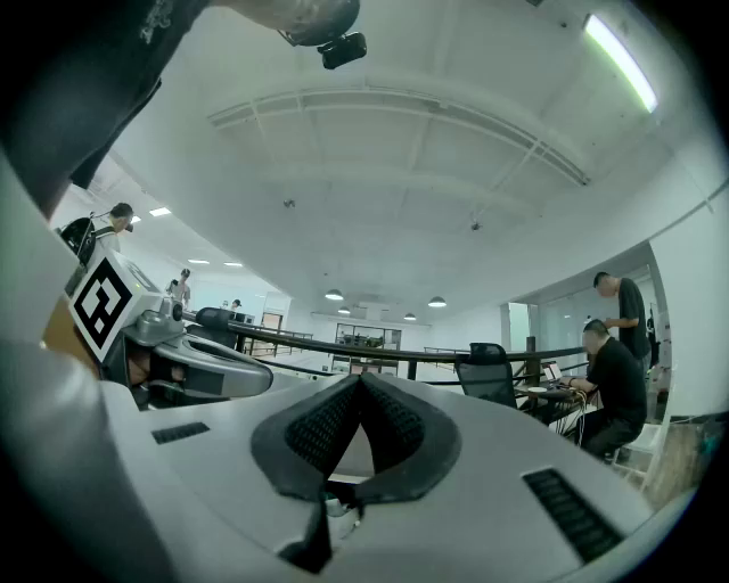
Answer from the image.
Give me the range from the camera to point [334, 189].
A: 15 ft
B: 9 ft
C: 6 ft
B
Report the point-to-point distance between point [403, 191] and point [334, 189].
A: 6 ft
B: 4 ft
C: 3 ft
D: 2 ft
B
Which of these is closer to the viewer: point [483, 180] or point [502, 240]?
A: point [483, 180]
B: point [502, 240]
A
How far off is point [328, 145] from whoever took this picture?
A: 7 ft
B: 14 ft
A
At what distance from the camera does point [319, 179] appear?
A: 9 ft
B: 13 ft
A
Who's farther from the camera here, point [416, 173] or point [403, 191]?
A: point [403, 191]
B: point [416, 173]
A
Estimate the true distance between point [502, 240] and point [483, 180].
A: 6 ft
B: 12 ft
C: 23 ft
A
